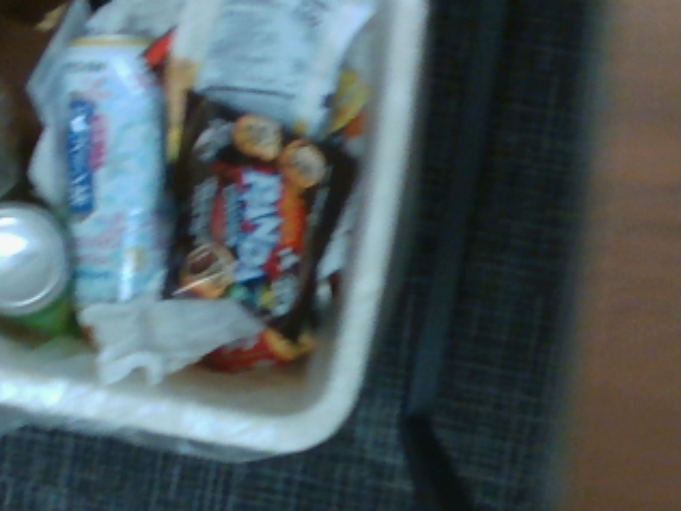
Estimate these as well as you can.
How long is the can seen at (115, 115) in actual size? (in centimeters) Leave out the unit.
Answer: 13.2
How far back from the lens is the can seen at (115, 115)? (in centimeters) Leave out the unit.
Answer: 65.9
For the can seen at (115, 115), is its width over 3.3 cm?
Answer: yes
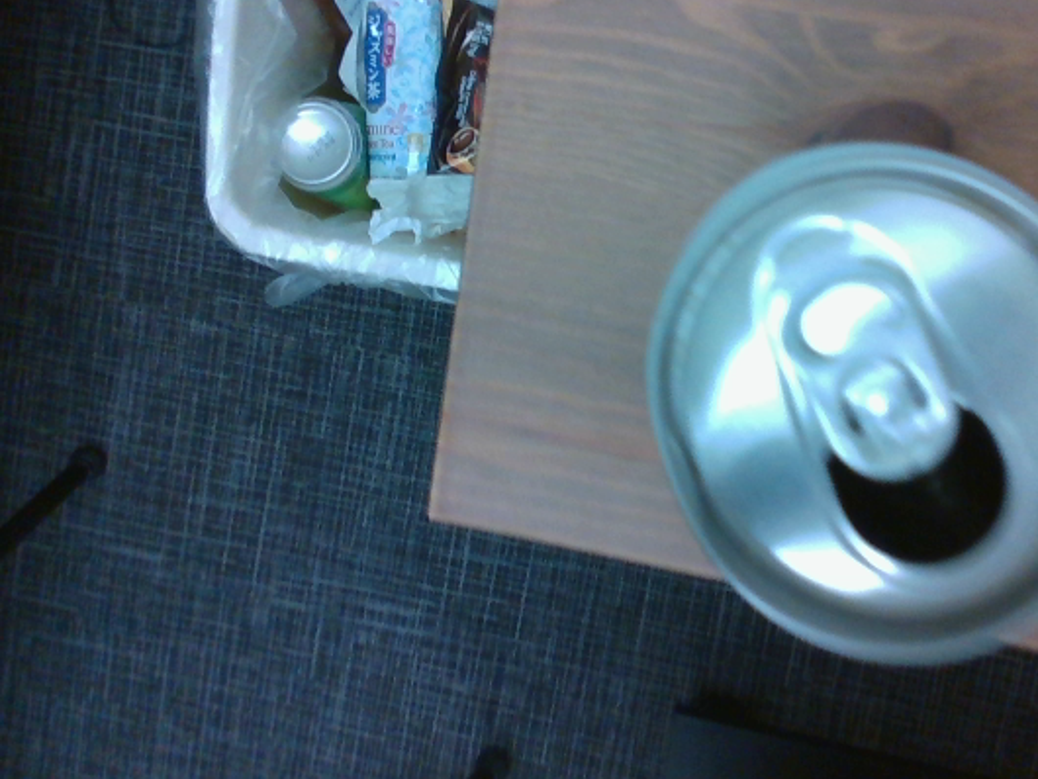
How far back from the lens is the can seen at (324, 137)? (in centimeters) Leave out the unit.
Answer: 71.8
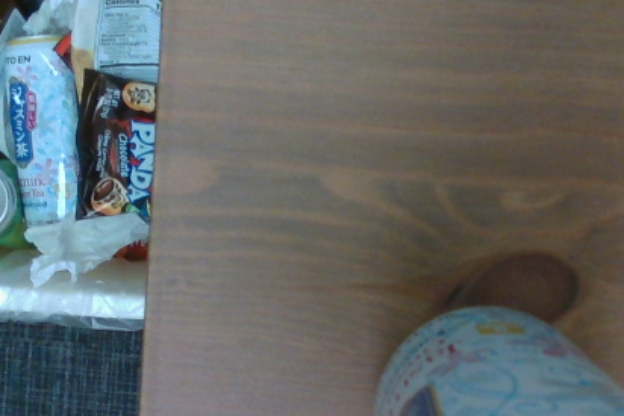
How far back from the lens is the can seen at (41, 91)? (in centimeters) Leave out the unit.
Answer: 66.7
